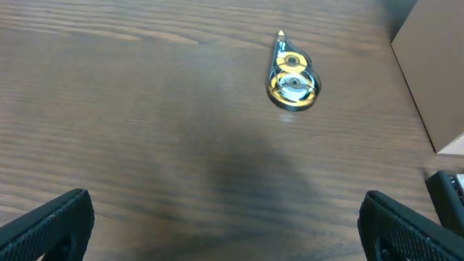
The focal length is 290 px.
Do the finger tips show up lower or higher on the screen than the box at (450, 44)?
Lower
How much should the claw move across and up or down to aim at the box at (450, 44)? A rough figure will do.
Right by 18 cm and up by 1 cm
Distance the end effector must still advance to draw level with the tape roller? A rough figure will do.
Approx. 17 cm
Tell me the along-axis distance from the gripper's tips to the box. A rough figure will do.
Approx. 15 cm
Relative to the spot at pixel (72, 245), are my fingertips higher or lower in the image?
Higher
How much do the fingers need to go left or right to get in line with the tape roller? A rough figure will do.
Right by 6 cm
